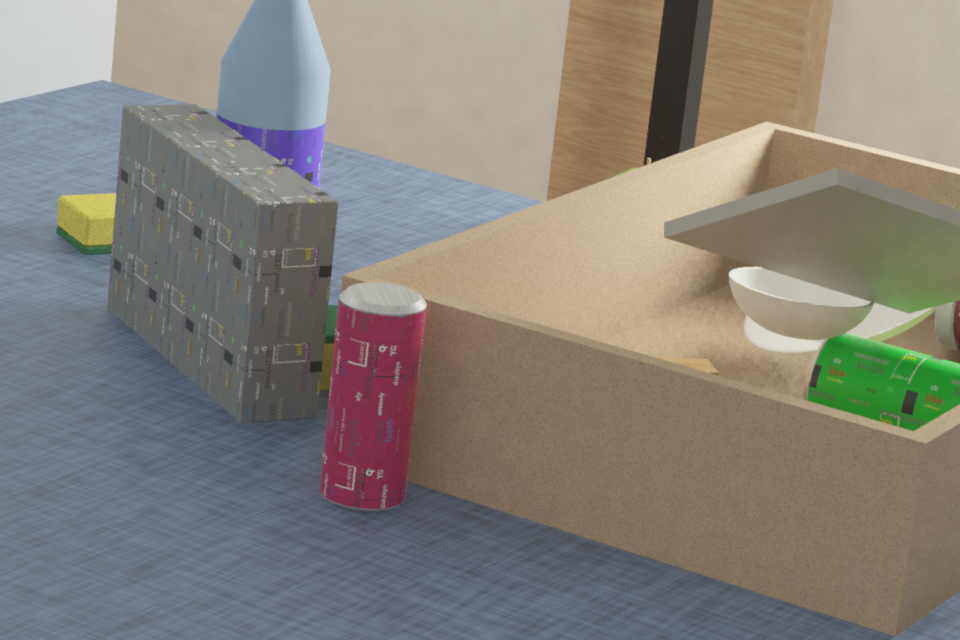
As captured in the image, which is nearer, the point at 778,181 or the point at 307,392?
the point at 307,392

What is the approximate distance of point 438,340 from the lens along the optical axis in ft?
6.835

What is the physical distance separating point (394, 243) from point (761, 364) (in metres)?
0.345

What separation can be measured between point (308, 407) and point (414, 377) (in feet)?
0.593

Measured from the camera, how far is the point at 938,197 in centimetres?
253.3

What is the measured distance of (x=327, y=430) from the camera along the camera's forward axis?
2.055 m

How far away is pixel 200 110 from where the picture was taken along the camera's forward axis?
2343mm

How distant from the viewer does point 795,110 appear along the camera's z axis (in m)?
5.139

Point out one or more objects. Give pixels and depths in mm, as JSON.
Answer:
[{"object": "can", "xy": [372, 397], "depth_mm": 2028}, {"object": "box", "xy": [222, 261], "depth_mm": 2196}]

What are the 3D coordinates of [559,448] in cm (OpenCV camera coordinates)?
(4.8, 7.8, 205.4)

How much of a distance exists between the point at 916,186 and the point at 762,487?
61.1 cm

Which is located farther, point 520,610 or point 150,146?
point 150,146

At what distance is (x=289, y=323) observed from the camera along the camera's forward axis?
217.7cm

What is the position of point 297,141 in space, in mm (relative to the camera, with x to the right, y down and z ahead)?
(-126, -123, 2320)

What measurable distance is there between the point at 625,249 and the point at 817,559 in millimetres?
490

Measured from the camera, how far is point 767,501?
198.7 cm

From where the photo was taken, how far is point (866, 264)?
7.184 feet

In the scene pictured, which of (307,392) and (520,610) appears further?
(307,392)
